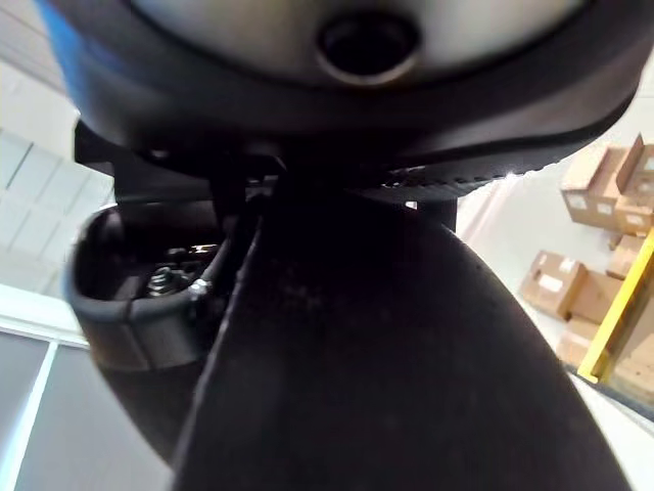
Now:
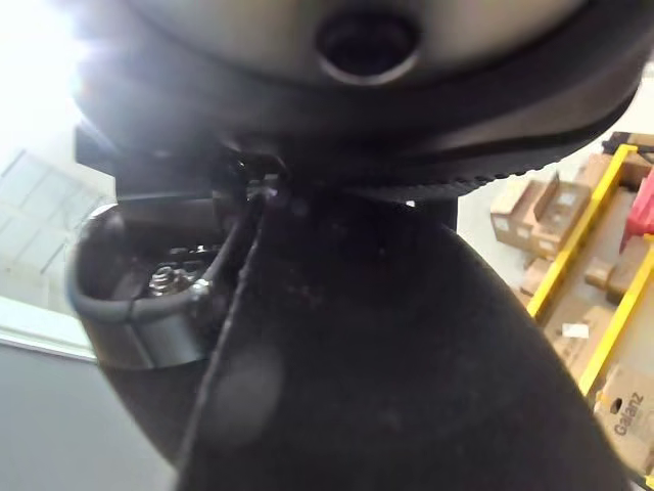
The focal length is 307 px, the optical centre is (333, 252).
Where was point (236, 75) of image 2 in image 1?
moved
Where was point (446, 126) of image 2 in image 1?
on the gripper
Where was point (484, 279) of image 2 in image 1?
on the gripper
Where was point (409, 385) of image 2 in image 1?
on the gripper
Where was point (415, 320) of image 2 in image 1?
on the gripper
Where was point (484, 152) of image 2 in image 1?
on the gripper
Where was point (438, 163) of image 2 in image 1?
on the gripper
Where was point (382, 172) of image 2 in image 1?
on the gripper
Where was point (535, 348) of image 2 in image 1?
on the gripper
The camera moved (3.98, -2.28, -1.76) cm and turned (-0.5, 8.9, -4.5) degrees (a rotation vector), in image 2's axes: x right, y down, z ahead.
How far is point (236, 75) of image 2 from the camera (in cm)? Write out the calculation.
Match in image 1: it moved, so can't triangulate
Depth by eye ≈ 5.3 cm
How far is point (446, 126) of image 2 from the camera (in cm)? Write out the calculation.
Match in image 1: it moves with the camera, so can't triangulate
Depth by eye ≈ 5.8 cm
